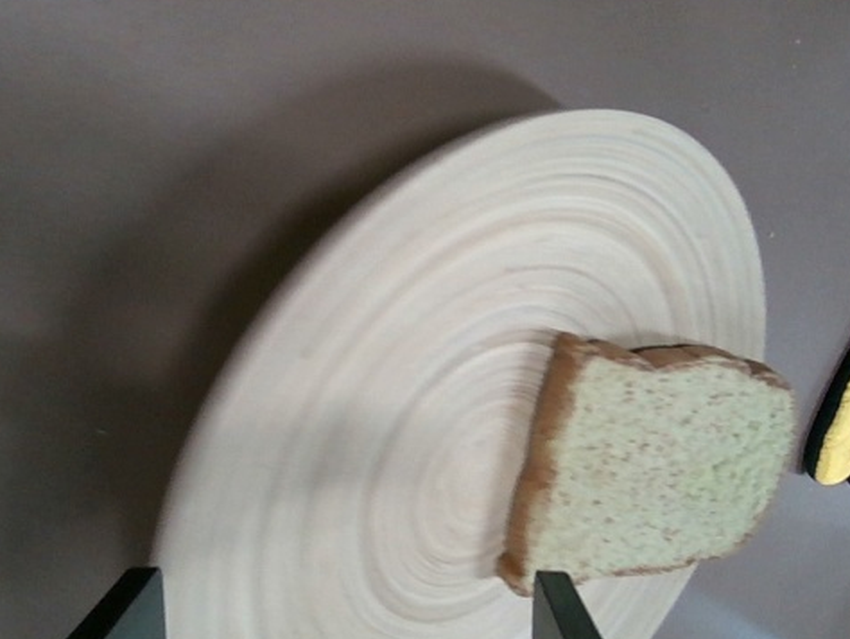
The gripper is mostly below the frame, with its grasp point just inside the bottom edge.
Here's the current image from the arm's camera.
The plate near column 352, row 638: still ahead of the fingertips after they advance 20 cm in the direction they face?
no

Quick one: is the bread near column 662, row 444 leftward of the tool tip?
no

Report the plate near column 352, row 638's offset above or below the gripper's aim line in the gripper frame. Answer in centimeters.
down: 6 cm

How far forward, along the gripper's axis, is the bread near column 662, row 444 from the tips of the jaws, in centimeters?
~15 cm

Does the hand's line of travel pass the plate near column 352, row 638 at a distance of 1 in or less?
no

